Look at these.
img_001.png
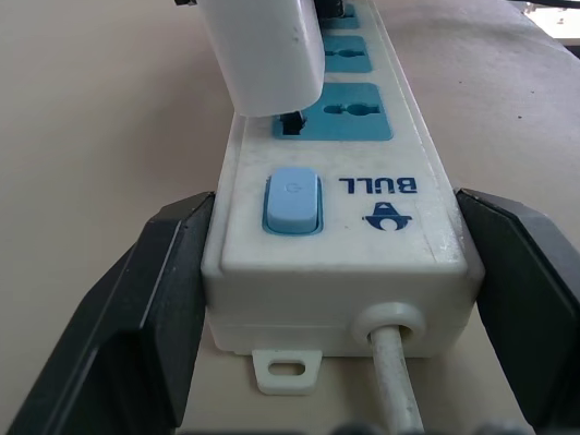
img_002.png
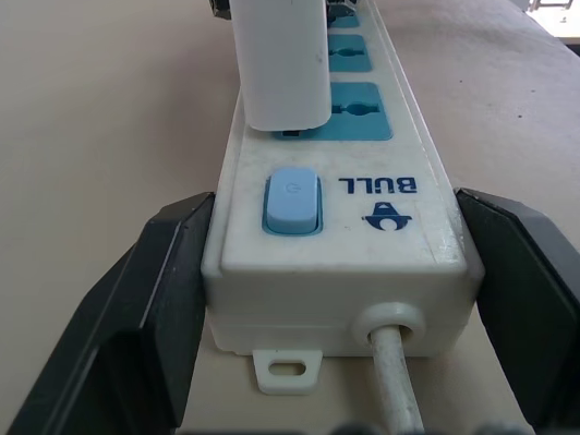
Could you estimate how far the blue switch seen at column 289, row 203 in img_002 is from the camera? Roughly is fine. The distance between the lens and the blue switch seen at column 289, row 203 in img_002 is 9 cm.
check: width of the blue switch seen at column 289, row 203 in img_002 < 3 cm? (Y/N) Y.
